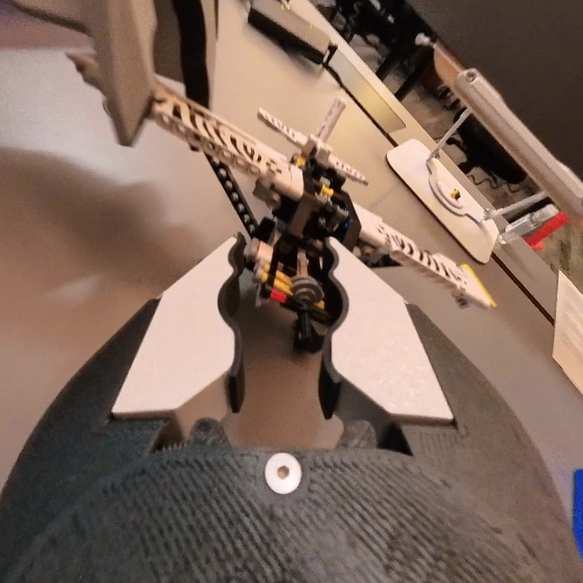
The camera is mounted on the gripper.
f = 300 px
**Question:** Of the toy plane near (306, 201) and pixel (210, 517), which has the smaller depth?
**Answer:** Pixel (210, 517), it seems.

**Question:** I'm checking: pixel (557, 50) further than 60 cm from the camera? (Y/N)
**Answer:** N

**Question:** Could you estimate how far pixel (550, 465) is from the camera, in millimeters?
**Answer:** Maybe 330 mm.

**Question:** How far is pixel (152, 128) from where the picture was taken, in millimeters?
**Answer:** Depth: 251 mm.

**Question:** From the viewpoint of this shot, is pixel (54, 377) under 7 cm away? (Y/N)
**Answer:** N

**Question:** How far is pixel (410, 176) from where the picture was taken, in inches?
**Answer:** Estimated at 18.1 in.

